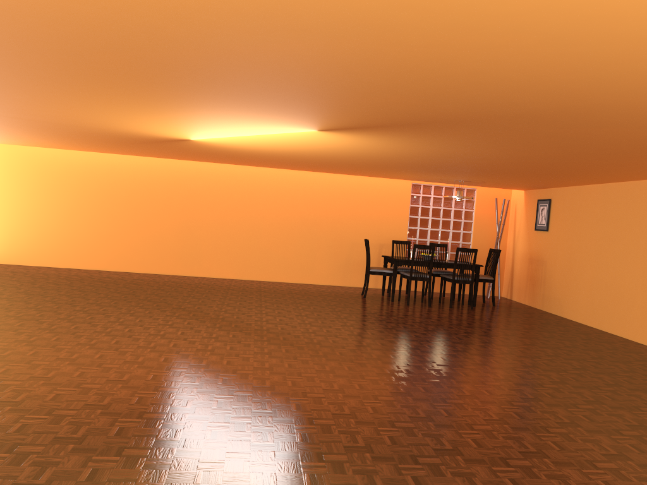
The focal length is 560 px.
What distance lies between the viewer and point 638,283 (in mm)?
5936

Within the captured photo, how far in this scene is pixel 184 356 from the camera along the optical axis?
3.89 m

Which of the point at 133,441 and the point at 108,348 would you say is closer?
the point at 133,441

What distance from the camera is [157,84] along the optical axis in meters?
3.17

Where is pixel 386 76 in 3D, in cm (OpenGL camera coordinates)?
(30, 77, -261)

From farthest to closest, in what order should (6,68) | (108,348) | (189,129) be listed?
1. (189,129)
2. (108,348)
3. (6,68)

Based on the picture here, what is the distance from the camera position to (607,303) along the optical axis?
6.43 m

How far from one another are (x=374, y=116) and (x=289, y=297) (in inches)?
155

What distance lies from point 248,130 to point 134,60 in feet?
6.50

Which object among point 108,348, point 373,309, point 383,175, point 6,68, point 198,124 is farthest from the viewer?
point 383,175

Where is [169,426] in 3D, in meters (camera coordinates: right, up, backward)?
(-0.72, -0.86, -2.63)

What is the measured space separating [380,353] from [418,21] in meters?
3.03

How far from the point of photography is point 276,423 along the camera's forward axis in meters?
2.78

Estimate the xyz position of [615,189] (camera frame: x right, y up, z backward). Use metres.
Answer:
(3.35, 0.61, -6.44)

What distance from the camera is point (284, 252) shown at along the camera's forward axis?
8.70 metres

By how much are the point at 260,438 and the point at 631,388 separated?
9.38 feet

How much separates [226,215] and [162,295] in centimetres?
233

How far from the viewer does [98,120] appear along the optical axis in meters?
4.76

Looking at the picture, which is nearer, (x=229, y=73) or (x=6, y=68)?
(x=229, y=73)

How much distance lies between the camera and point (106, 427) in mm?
2564

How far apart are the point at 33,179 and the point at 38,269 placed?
1.36m

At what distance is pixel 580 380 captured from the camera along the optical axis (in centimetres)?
410

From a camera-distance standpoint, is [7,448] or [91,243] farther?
[91,243]
